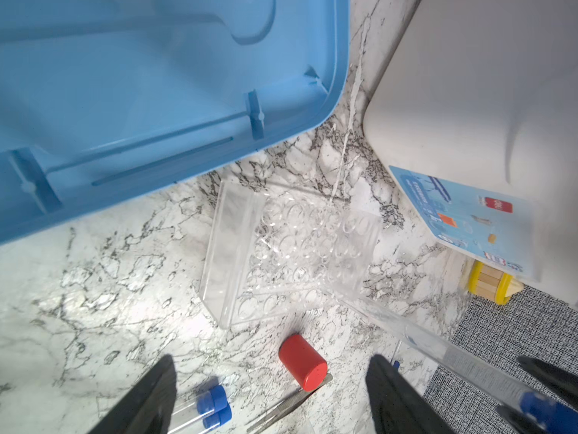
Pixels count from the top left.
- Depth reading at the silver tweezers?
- Depth: 27.5 cm.
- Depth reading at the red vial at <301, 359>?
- Depth: 22.4 cm.
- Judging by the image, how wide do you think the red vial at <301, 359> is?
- Approximately 2.8 cm.
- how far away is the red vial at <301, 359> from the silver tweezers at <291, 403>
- 8.6 cm
